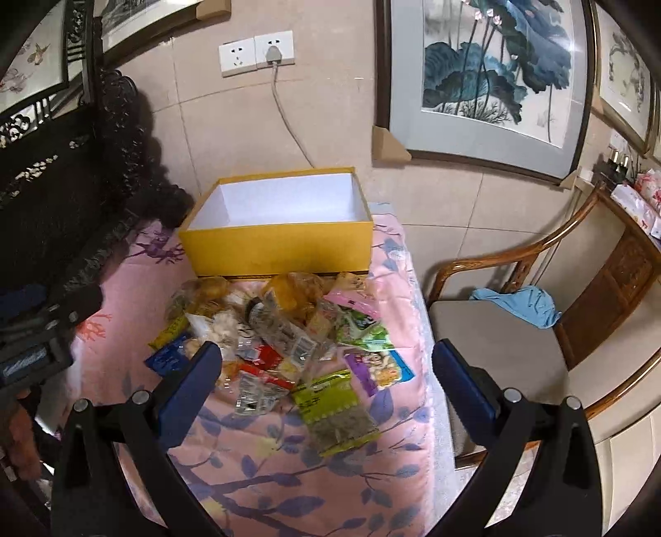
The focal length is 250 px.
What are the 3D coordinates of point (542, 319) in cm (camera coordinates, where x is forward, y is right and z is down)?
(59.8, 70.3, 15.9)

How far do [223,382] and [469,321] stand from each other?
659 millimetres

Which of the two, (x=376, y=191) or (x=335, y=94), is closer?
(x=335, y=94)

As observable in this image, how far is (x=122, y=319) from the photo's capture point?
0.38 meters

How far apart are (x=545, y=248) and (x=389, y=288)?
0.60 meters

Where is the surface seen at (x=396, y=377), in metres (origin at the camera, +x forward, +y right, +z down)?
(0.301, 0.090, 0.139)

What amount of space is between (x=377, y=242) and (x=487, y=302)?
1.559 feet

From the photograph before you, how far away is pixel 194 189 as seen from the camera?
621 millimetres

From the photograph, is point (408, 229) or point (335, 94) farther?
point (408, 229)

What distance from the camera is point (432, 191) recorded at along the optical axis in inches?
24.53

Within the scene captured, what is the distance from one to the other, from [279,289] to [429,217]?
1.668 feet

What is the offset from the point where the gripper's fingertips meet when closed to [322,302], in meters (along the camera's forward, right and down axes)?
(0.217, -0.009, 0.007)

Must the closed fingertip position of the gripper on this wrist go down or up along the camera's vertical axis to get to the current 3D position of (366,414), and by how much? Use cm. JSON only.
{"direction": "down", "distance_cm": 13.5}

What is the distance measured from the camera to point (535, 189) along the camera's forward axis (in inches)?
22.47

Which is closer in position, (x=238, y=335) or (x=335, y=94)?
(x=238, y=335)

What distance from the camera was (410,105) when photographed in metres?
0.44

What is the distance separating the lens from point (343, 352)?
1.078ft

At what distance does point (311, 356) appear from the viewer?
0.26m

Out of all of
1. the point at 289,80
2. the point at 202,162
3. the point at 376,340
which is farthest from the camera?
the point at 202,162

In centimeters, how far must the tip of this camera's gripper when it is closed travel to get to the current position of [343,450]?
20.0

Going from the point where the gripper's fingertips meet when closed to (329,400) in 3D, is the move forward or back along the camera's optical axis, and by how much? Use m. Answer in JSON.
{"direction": "forward", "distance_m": 0.150}

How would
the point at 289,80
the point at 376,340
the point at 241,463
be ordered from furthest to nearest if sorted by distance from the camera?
1. the point at 289,80
2. the point at 376,340
3. the point at 241,463

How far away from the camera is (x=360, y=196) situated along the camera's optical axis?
1.481ft

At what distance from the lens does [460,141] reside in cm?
48.6

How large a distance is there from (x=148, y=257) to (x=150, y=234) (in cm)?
10.8

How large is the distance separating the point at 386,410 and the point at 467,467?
373 mm

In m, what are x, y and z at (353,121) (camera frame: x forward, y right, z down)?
(0.505, 0.058, -0.341)
